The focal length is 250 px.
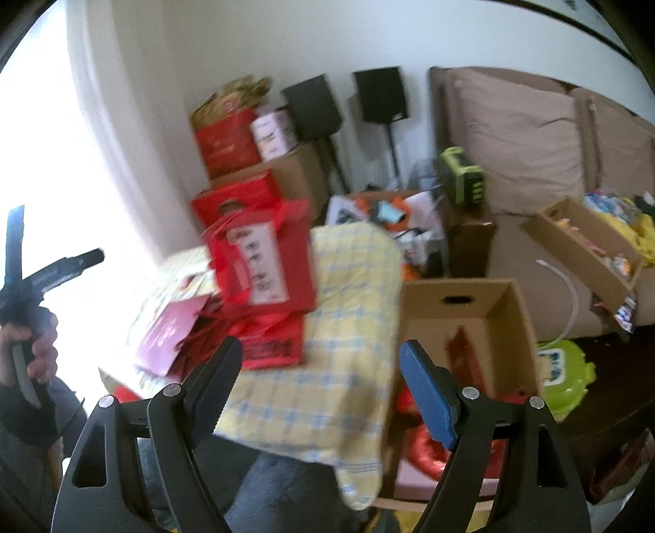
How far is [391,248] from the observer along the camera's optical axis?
0.431 m

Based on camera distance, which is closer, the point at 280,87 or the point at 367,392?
the point at 367,392

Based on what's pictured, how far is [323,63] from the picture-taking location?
82.2 cm

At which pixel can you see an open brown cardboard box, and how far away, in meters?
(471, 324), 0.457 meters

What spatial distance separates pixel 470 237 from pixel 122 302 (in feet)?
3.228

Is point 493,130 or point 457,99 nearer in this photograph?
point 493,130

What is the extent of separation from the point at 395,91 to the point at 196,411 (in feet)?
3.343

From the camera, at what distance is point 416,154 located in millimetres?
1030

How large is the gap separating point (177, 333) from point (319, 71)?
44.22 inches

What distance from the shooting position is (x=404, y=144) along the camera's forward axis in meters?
1.014

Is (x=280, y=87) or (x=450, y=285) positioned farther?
(x=280, y=87)

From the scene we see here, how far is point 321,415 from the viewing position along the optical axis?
0.739 ft

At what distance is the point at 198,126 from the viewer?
0.761 m

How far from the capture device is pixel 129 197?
0.554 metres

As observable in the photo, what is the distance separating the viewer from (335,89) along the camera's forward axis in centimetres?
90.3

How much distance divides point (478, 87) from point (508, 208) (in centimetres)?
42.8

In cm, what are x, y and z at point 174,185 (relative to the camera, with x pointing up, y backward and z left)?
(28.8, -70.0, 48.7)

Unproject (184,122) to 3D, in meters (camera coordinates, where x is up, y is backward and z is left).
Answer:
(0.550, -0.708, 0.504)
